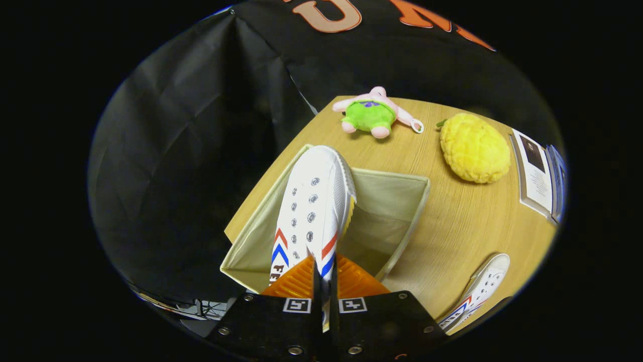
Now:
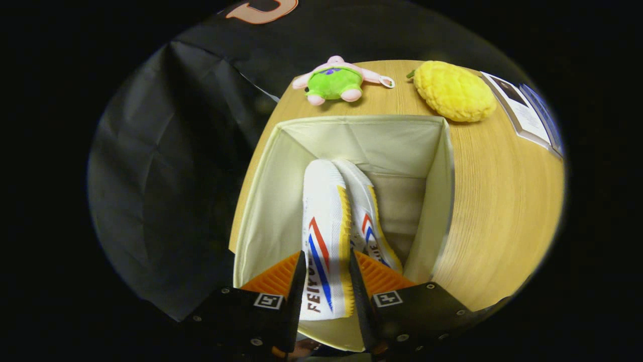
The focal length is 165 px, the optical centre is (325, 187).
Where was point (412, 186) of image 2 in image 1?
[398, 226]
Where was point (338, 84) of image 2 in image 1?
[372, 118]
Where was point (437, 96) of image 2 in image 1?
[454, 152]
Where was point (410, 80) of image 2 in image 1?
[438, 129]
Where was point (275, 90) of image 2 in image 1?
[316, 101]
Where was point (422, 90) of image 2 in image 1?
[444, 143]
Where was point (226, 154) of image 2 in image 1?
[252, 148]
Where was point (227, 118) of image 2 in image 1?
[265, 115]
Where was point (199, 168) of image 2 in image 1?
[222, 151]
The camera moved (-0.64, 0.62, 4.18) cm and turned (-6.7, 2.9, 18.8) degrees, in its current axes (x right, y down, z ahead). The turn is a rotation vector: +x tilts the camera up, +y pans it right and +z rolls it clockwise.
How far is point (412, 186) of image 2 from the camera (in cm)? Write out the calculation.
Same point in image 1: (398, 226)
Lens distortion: too large to triangulate
Estimated depth ≈ 26.1 cm
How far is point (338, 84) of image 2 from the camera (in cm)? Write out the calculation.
Same point in image 1: (372, 118)
Lens distortion: too large to triangulate
Estimated depth ≈ 31.2 cm
